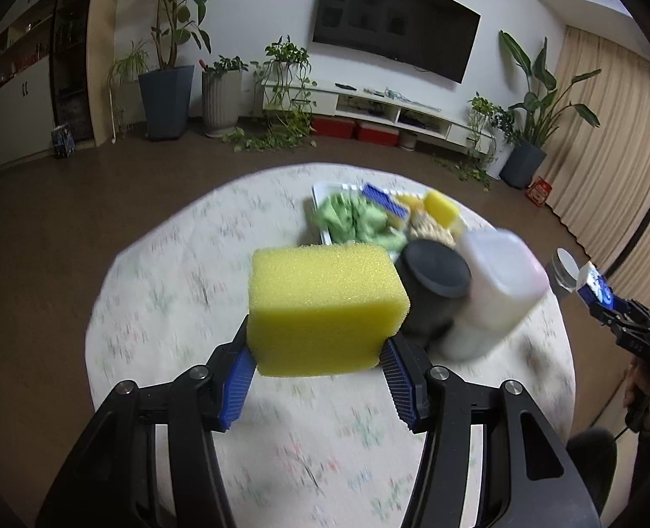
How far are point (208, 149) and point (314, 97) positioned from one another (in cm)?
76.7

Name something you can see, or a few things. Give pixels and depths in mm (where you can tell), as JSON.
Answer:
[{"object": "translucent plastic jar", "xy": [495, 294], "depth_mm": 186}, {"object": "green cloth", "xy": [354, 219], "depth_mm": 329}, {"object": "black-lidded container", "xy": [431, 289], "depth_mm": 174}, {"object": "yellow sponge block", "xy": [324, 306], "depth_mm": 80}, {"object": "small yellow sponge", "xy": [442, 208], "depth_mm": 392}, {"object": "white tray", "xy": [320, 195]}]

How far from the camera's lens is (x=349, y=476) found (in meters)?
0.162

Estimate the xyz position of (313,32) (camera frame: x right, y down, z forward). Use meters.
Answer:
(-0.068, -1.665, 1.351)

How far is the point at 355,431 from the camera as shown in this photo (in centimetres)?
19.2

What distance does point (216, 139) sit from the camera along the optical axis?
61.03 inches

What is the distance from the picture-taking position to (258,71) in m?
1.374

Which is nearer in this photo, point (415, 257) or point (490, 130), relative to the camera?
point (415, 257)

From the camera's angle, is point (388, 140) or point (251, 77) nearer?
point (251, 77)

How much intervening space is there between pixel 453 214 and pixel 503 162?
2378mm

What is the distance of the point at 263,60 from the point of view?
1453 mm

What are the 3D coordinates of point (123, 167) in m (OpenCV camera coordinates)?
(-1.246, -0.592, 1.198)

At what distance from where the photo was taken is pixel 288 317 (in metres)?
0.080

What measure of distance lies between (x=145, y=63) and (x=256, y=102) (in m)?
1.036

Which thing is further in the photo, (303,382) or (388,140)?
(388,140)

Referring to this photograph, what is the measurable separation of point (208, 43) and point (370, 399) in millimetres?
1941

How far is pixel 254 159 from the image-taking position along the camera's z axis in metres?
1.418

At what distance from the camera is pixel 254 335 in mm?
86
